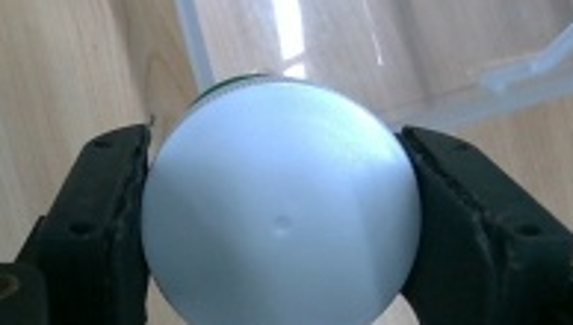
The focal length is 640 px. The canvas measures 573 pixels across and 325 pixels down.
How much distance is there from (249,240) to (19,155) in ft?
0.710

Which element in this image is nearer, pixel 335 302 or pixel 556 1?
pixel 335 302

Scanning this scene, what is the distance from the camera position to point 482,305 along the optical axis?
78 mm

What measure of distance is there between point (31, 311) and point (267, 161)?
3.6cm

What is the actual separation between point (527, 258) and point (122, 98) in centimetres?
23.1

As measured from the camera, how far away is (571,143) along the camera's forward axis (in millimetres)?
311

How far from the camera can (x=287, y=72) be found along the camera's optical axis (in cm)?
29.0

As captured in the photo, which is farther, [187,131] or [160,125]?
[160,125]

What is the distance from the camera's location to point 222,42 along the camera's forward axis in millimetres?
285

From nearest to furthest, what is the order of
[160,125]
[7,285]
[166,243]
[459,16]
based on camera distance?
1. [7,285]
2. [166,243]
3. [160,125]
4. [459,16]

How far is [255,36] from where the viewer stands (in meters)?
0.287

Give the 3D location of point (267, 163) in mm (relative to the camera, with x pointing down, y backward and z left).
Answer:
(0, -87, 3)

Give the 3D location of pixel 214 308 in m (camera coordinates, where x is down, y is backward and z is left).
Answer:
(0.020, -0.090, 0.010)

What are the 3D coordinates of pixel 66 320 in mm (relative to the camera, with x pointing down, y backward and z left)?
(18, -73, 26)

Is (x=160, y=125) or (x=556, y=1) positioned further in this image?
(x=556, y=1)

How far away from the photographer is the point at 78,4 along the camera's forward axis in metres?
0.275

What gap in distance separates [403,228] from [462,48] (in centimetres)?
22.8

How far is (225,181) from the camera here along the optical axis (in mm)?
87

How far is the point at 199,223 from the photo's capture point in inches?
3.46

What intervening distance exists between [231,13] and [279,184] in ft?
0.693

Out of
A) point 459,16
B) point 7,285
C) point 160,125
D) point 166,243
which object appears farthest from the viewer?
point 459,16

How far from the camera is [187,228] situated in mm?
88
